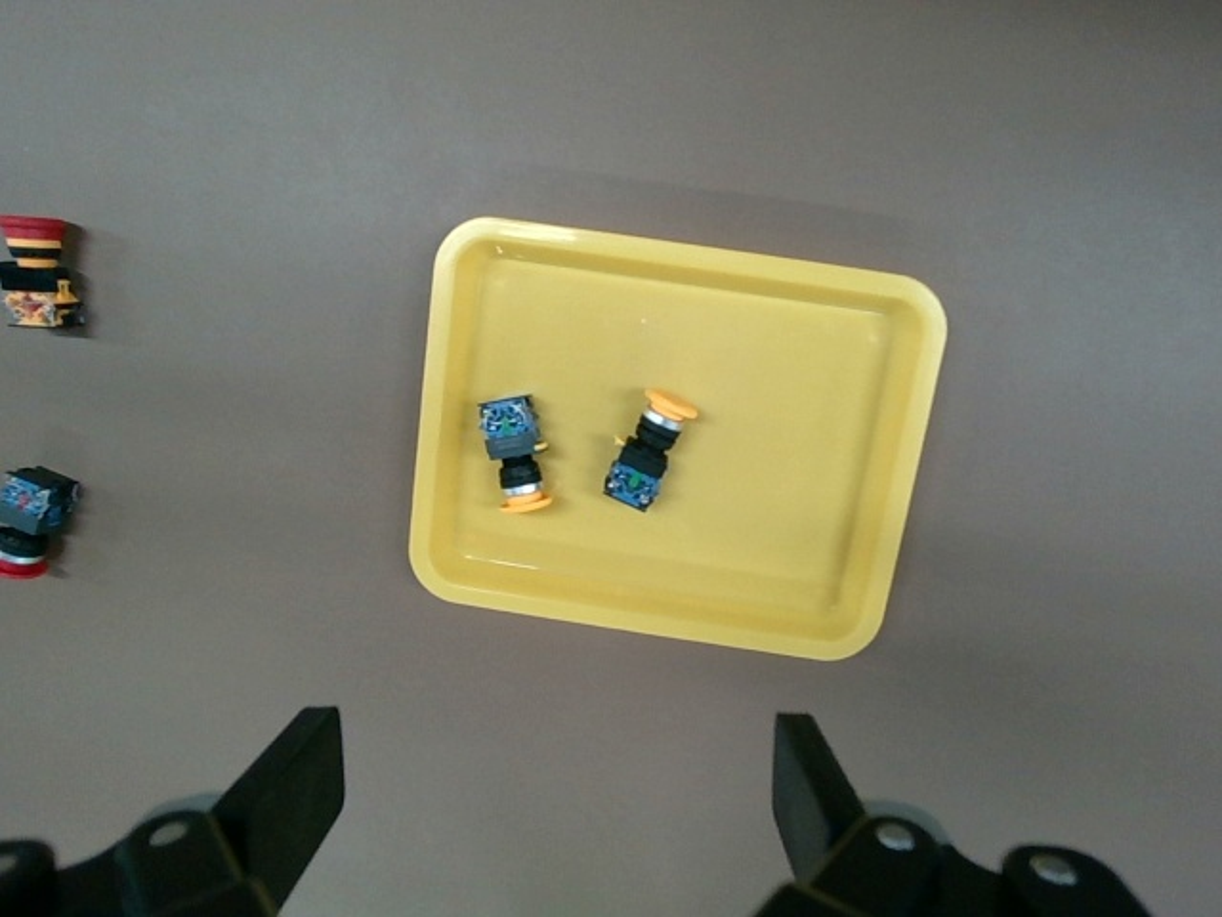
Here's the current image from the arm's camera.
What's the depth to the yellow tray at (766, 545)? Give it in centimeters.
It's 53 cm away.

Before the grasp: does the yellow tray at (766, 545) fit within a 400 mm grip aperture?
Yes

